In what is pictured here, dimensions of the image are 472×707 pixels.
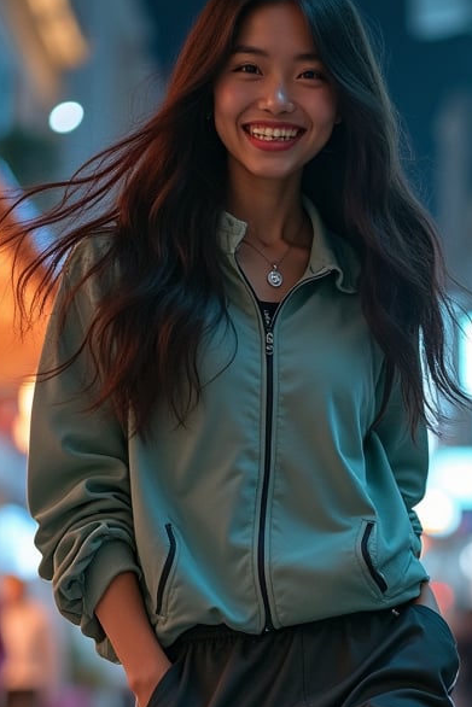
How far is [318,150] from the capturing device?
117 inches

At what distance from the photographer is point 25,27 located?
2221 centimetres

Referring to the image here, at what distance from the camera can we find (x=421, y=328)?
9.85ft

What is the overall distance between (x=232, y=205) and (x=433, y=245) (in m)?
0.36

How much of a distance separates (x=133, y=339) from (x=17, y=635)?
11.9m

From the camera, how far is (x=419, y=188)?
333cm

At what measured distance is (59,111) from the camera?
8.81m

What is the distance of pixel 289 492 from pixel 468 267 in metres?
40.9

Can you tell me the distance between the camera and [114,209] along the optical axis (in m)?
3.01

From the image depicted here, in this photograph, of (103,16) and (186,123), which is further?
(103,16)

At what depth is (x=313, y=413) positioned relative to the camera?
274 centimetres

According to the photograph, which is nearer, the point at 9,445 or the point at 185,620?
the point at 185,620

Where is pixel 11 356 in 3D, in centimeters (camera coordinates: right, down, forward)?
(-194, 3, 1532)

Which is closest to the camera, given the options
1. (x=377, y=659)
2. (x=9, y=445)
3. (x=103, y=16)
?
(x=377, y=659)

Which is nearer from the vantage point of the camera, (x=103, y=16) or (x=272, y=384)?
(x=272, y=384)

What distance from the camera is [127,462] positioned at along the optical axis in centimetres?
286

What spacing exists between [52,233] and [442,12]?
2494 cm

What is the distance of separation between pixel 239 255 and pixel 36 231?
355mm

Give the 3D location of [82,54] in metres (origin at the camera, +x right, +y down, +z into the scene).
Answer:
(-2.06, -4.00, 24.07)

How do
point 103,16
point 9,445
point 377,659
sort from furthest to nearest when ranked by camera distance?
point 103,16 > point 9,445 > point 377,659

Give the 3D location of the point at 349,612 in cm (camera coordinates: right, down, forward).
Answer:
(17, 39, 264)

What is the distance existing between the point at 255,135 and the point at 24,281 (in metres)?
0.45

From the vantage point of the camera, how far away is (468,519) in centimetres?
3381
